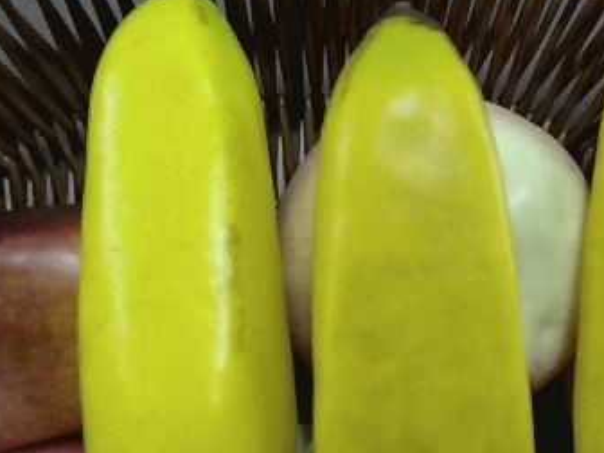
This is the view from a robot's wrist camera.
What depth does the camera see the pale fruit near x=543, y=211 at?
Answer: 17.6 centimetres.
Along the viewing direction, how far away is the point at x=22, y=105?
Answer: 23.1 centimetres.
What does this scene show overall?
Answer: Long, shiny yellow items that look like bananas fill the foreground, with a pale rounded item partly hidden behind them. A reddish-brown item is at the left, and dark woven strips like those of a basket spread across the top.
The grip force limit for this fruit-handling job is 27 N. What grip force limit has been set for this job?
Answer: The grip force limit is 27 N.
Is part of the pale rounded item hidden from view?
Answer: Yes, a long yellow item covers its middle.
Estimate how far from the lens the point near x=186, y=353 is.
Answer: 15.9 centimetres.
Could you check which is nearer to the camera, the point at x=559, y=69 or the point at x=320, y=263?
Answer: The point at x=320, y=263.
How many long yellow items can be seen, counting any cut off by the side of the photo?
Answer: There are three, including one mostly cut off at the right edge.
